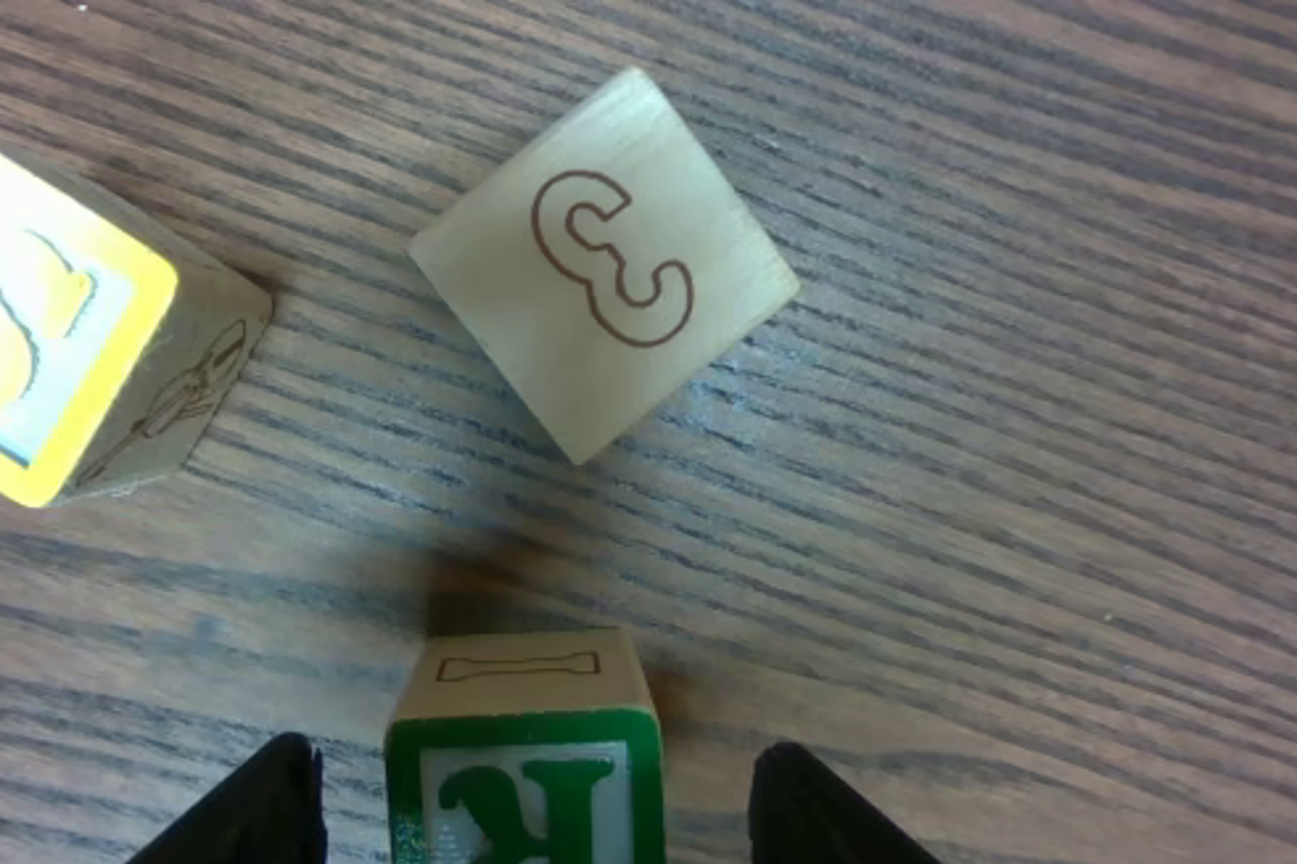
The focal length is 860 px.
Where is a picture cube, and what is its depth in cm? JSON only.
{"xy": [521, 749], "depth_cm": 8.6}
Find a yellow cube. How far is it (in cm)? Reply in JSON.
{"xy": [33, 328], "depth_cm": 8.7}
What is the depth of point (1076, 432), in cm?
12.0
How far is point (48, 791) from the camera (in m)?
0.12
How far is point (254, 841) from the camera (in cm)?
7.2
